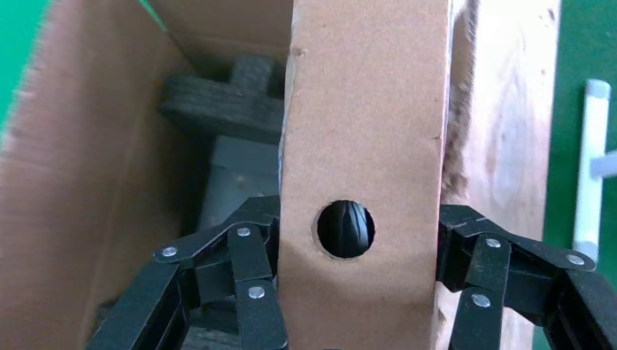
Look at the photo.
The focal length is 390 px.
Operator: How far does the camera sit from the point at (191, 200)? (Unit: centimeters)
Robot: 53.7 centimeters.
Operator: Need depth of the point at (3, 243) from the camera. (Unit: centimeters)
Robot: Roughly 27.7 centimeters.
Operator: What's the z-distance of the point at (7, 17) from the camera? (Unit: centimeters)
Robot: Roughly 51.2 centimeters.
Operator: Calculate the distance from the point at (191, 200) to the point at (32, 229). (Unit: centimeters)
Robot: approx 24.3 centimeters
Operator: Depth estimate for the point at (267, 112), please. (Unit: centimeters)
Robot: Looks like 40.1 centimeters.
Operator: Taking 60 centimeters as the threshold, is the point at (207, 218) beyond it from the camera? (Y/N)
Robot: N.
